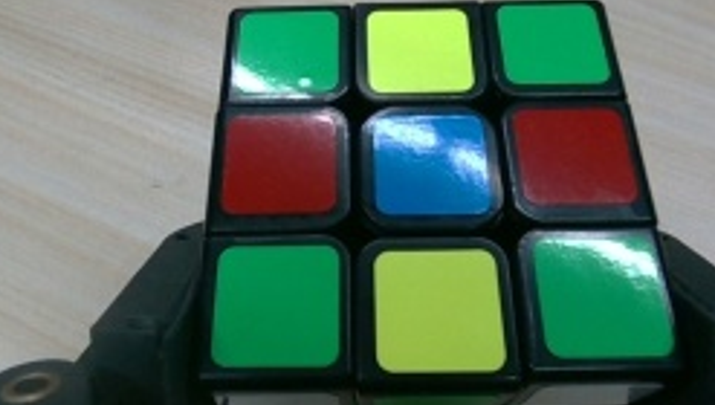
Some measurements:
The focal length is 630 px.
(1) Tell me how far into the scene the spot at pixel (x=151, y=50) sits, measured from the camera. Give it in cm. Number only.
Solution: 17.9
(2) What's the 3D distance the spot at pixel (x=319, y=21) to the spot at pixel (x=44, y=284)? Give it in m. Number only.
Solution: 0.104
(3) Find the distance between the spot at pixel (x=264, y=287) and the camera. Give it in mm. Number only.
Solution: 66
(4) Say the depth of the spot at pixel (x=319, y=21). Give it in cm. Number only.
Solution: 8.0
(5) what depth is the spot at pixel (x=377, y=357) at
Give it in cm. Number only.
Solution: 6.2
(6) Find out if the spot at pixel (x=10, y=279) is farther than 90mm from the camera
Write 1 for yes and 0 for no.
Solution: 1
